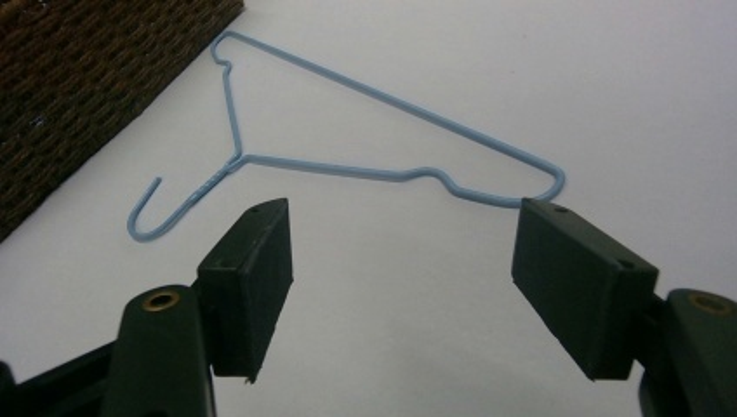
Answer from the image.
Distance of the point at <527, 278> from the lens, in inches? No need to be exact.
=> Approximately 4 in.
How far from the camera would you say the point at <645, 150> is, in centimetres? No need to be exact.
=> The camera is 20 cm from the point at <645, 150>.
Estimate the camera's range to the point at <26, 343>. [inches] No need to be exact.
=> Close to 10 in.
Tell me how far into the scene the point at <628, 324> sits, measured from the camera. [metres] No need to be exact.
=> The camera is 0.07 m from the point at <628, 324>.
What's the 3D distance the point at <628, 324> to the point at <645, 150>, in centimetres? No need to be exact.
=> Around 17 cm, point to point.
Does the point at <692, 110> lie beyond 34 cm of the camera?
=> No.
